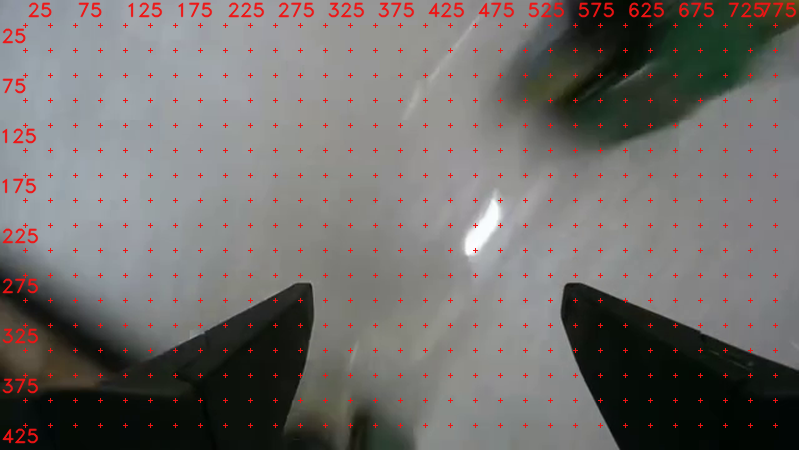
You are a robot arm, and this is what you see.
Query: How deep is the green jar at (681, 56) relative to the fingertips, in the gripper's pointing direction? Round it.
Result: 9 centimetres.
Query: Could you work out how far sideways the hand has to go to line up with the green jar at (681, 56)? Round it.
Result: 11 centimetres right.
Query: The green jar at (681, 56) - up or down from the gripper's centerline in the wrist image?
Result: Up.
